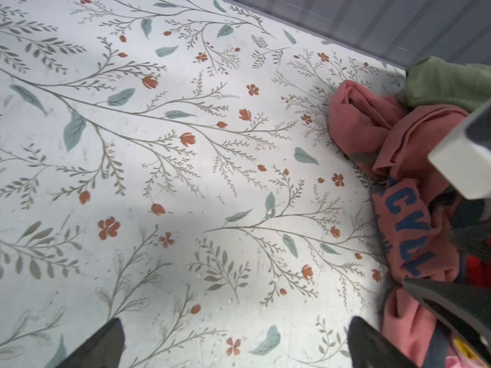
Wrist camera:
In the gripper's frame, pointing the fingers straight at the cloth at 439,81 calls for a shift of 226 mm to the right and 87 mm up.
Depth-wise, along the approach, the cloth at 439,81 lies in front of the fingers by 210 mm.
